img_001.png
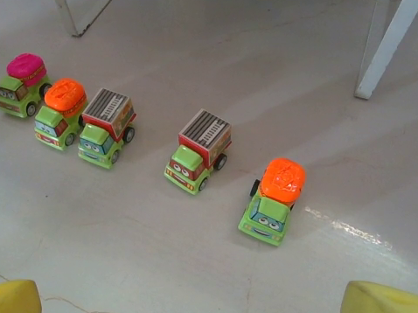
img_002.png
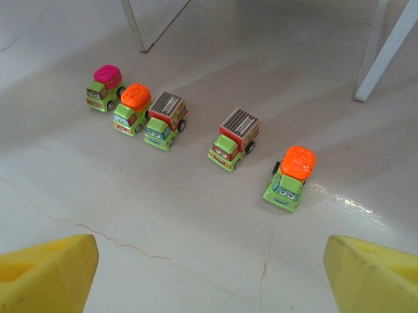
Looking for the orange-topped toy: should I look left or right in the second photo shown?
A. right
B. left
A. right
